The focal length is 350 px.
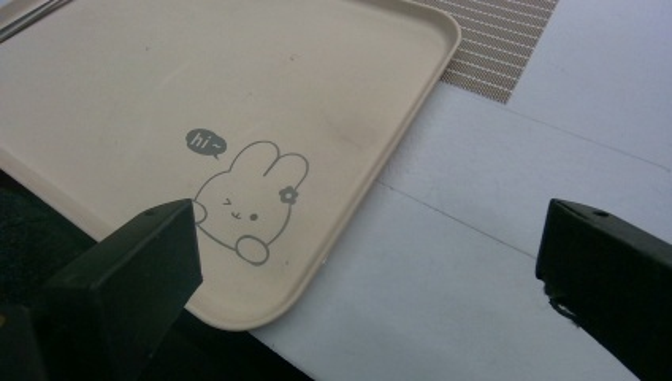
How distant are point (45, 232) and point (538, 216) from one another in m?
0.286

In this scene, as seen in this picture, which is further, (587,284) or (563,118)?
(563,118)

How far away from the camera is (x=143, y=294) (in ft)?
0.216

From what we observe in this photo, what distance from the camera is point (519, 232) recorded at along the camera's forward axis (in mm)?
188

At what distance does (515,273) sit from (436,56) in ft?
0.533

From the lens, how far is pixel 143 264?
66 mm

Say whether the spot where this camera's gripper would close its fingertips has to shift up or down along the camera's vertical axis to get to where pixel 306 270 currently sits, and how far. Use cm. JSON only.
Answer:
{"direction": "down", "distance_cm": 3.6}

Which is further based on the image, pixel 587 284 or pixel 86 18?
pixel 86 18

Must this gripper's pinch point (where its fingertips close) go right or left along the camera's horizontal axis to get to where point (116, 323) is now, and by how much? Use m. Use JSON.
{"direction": "left", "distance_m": 0.046}

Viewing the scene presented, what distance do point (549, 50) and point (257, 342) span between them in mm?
281

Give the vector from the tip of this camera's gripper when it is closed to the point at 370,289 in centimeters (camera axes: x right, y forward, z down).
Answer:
(0.9, 6.5, 4.5)

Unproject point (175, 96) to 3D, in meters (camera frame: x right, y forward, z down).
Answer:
(-0.119, 0.254, -0.069)

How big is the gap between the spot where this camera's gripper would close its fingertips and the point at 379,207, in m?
0.089

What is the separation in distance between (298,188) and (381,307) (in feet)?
0.271

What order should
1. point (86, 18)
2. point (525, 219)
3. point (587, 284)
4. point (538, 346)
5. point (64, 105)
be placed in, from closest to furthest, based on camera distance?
1. point (587, 284)
2. point (538, 346)
3. point (525, 219)
4. point (64, 105)
5. point (86, 18)

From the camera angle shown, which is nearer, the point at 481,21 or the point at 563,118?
the point at 563,118

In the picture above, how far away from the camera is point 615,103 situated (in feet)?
0.744

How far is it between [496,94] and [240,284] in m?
0.207

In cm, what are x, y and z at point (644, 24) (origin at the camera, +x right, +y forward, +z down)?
(23.6, 26.2, -12.6)

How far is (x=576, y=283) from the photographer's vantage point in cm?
7.9

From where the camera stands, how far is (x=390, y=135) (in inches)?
8.75

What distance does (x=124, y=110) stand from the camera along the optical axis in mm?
250

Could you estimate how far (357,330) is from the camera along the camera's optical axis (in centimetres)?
16.8

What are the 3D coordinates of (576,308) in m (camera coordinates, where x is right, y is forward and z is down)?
(0.056, 0.079, 0.028)

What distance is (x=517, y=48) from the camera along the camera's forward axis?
0.259 m

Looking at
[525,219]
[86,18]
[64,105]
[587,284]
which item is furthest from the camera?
[86,18]
